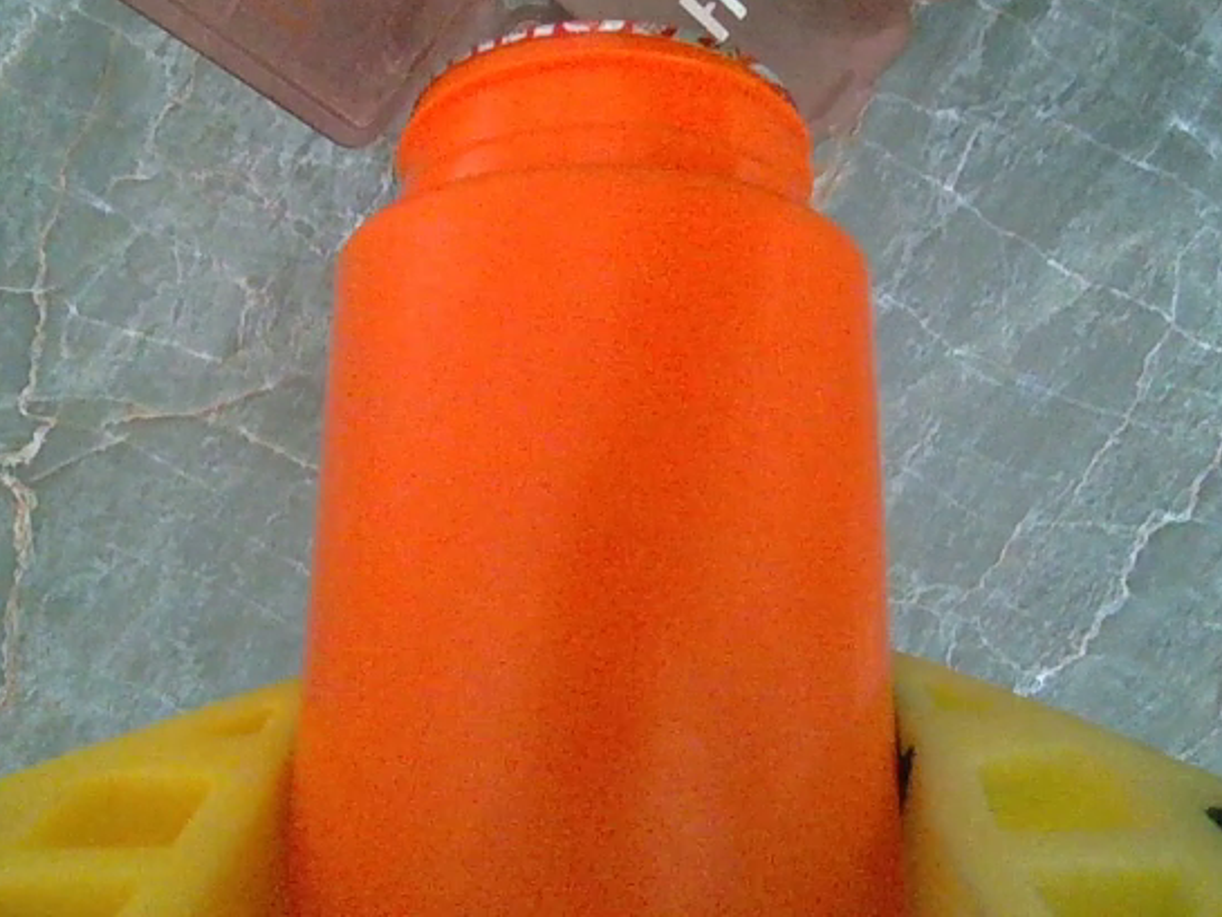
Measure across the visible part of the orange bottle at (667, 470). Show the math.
Real size ≈ 4.8 cm
Opposite edges: (323, 470), (877, 470)
Apparent size = 877 − 323 = 554 px
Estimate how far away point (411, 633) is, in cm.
6.5
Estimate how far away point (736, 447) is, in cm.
6.6
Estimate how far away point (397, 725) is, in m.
0.064
